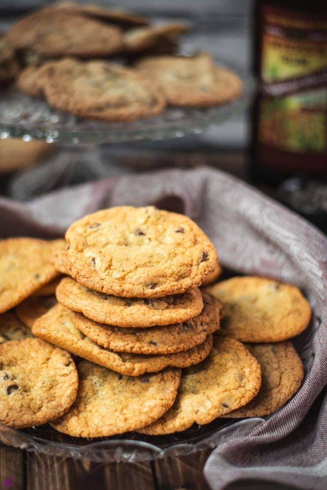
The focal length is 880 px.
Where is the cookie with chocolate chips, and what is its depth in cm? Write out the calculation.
Location: (105, 357)
Edges: (33, 328), (199, 361)
Size in pixels = √((199 − 33)² + (361 − 328)²) = 169 px
Actual size ≈ 8.2 cm
Distance = focal length × actual size ÷ size in pixels = 880 × 8.2 ÷ 169 = 42.7 cm
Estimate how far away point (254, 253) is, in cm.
54.6
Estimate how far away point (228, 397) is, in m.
0.42
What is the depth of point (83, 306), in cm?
42.0
